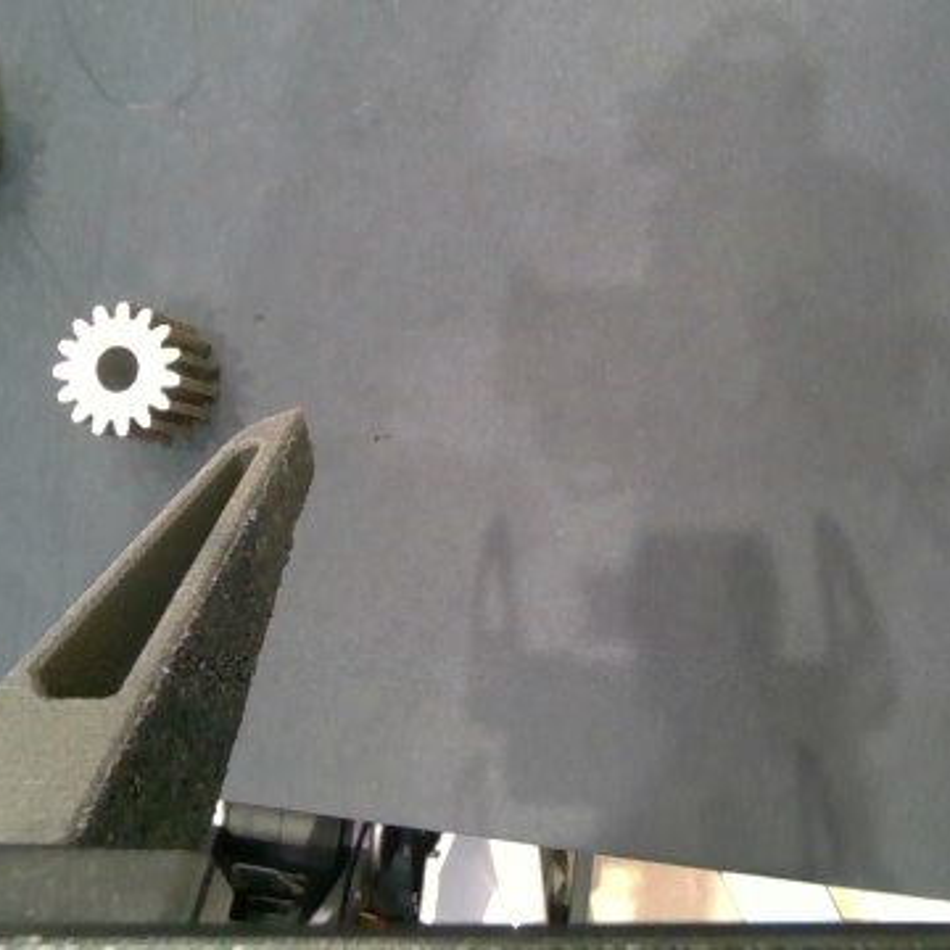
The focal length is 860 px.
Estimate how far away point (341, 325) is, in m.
0.283
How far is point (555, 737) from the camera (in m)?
0.268
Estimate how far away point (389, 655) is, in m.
0.276
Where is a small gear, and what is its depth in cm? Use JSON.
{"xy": [141, 370], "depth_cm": 26.2}
